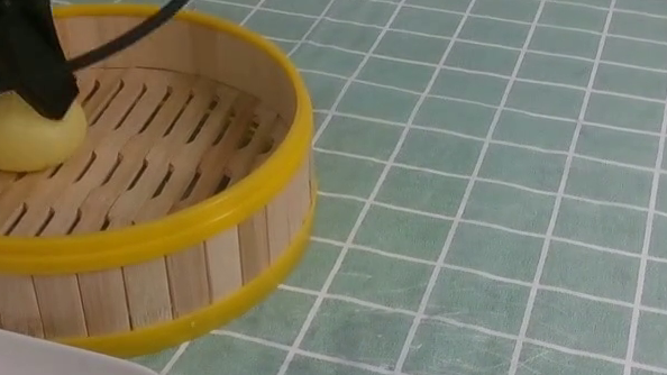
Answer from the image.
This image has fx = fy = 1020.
From the camera, how far is the bamboo steamer @ (x=75, y=248) in mm? A rough figure will do. Write numbers in words.
=> four hundred twenty-two millimetres
Which one's nearer, the spot at pixel (x=610, y=121) or the smooth yellow bun @ (x=25, y=136)?
=> the smooth yellow bun @ (x=25, y=136)
How much distance separates the camera from the spot at pixel (x=157, y=249) in mm? A rough figure will do. Write numbers in words.
=> four hundred thirty-two millimetres
Need depth of the spot at pixel (x=559, y=217) from the camera. (Unit: mm) A rough figure will do. Write numbers in words.
=> five hundred forty-seven millimetres
Could you estimate how far the spot at pixel (x=118, y=307) is from the camera in mm? A rough figure will do. Write numbers in words.
=> four hundred forty-three millimetres
What distance separates the spot at pixel (x=314, y=268) from the camera in mm? A rough figure will do. Write numbers in words.
=> five hundred fourteen millimetres
